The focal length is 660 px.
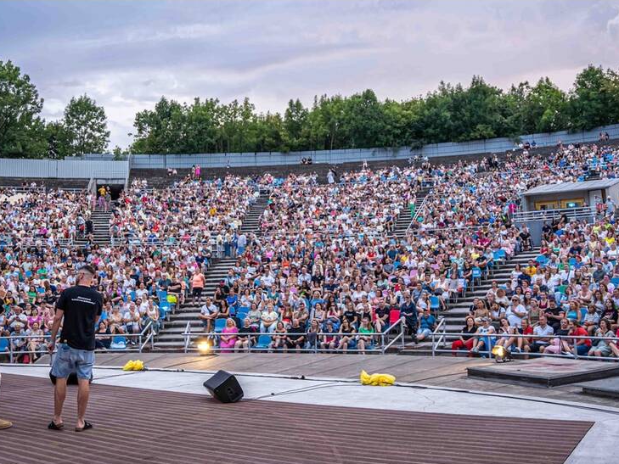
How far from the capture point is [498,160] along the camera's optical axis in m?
38.6

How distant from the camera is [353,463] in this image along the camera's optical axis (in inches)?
226

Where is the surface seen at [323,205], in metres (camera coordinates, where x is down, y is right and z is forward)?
(-1.29, 0.72, 32.44)

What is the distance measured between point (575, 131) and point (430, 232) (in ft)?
78.1

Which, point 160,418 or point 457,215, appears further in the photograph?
point 457,215

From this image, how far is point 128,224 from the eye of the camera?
29658 mm

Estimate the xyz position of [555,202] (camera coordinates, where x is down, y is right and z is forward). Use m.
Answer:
(-1.23, 10.19, 26.96)

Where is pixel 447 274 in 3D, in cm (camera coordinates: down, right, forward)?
(117, 378, 1791)

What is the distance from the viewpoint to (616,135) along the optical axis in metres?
41.4

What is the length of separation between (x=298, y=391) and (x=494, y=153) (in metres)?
35.5

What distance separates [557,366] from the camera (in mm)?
10379

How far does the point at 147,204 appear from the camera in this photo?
33991mm

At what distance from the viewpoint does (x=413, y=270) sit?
18.6 metres

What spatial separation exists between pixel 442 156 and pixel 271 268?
25529 mm

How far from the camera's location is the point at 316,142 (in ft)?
191

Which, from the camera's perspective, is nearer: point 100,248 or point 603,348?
point 603,348

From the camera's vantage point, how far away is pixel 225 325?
16.9 m

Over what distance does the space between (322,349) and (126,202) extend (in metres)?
22.4

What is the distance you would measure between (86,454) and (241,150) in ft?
173

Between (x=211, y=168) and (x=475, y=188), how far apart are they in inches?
751

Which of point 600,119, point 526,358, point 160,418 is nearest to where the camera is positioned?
point 160,418

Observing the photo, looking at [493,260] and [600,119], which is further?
[600,119]

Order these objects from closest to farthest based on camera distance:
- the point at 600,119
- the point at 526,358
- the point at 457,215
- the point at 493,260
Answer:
the point at 526,358 < the point at 493,260 < the point at 457,215 < the point at 600,119
